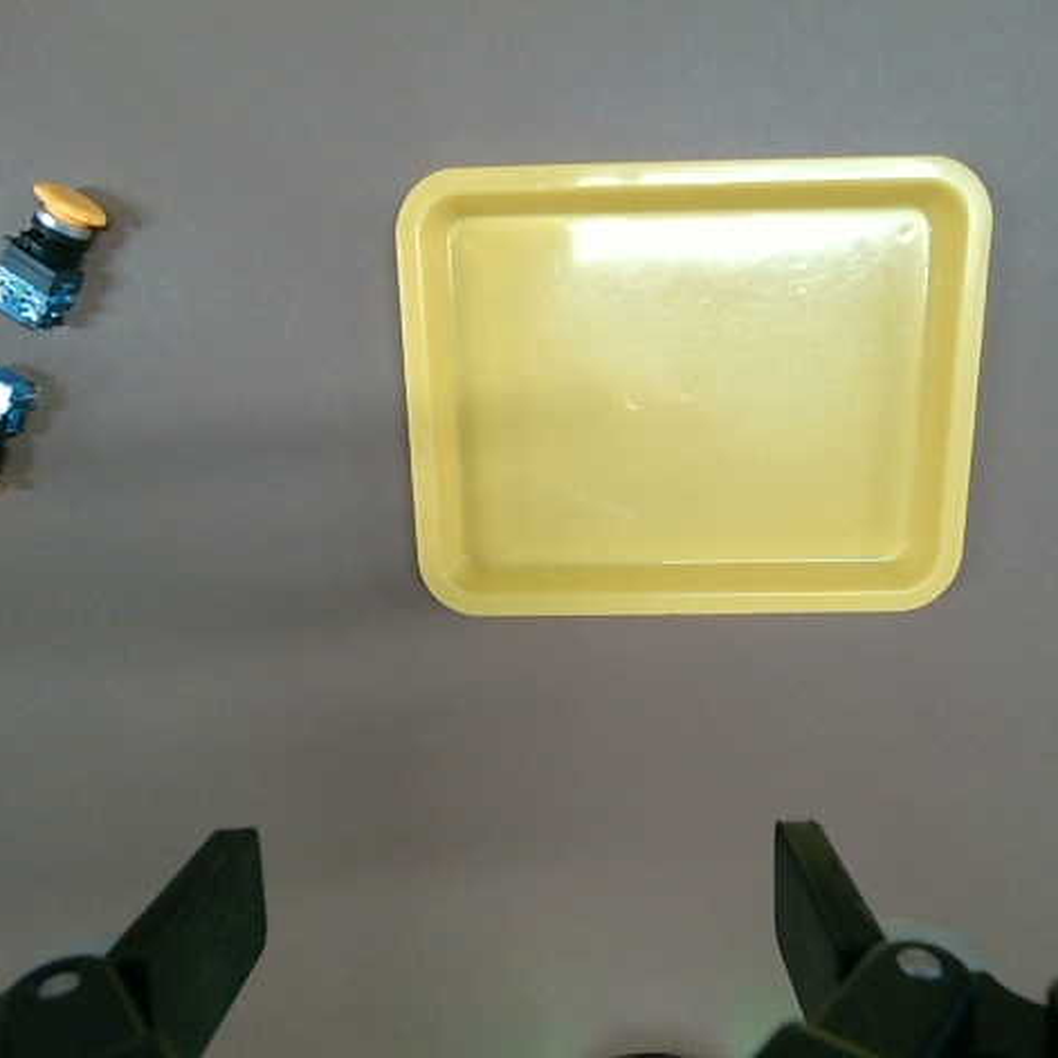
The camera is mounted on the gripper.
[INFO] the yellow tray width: 33.1cm
